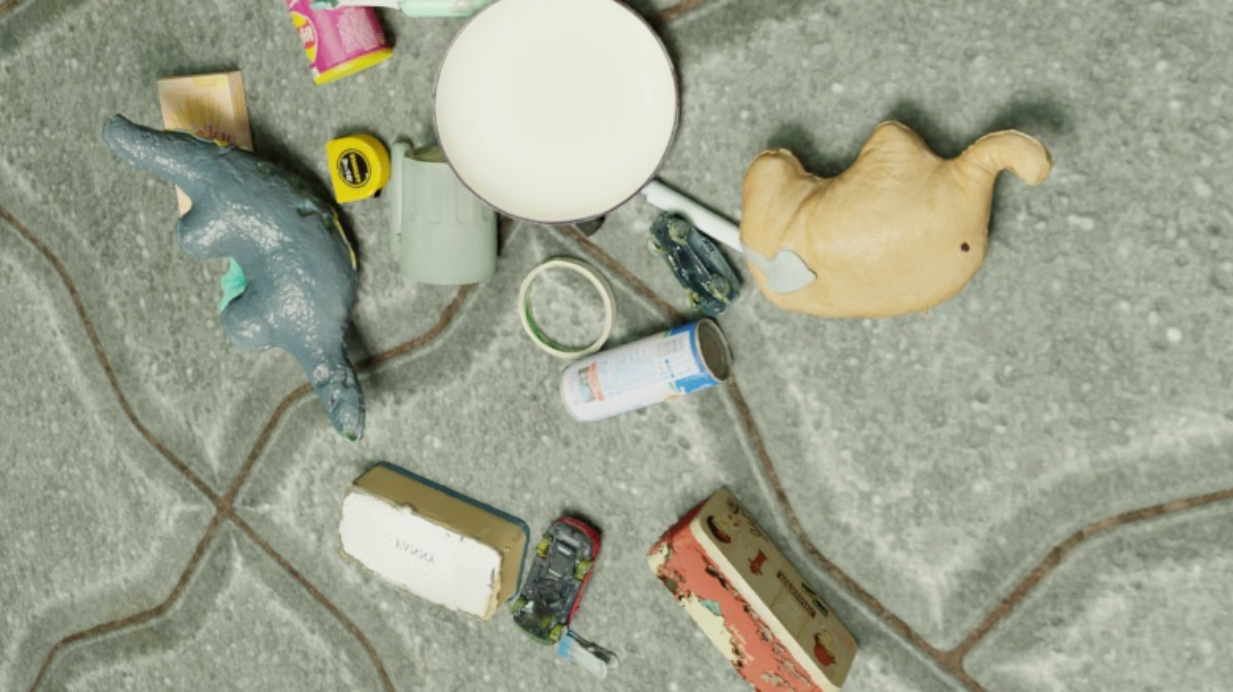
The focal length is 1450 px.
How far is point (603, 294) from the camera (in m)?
1.215
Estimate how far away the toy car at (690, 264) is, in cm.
113.9
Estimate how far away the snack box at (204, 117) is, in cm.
136.3
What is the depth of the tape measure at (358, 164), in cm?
128.1
